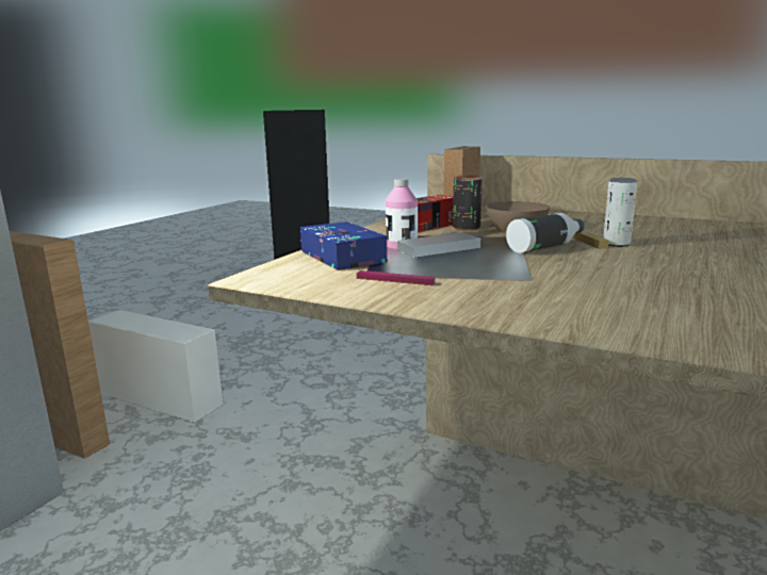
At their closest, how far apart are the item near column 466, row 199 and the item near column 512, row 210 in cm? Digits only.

1.0

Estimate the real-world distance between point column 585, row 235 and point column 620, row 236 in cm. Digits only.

7.0

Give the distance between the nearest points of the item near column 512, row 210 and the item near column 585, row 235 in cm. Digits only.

4.4

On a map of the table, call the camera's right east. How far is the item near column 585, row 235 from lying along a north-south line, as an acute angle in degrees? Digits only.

11

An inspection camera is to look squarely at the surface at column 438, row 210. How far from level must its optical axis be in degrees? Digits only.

0

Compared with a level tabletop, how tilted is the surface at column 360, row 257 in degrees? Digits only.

90

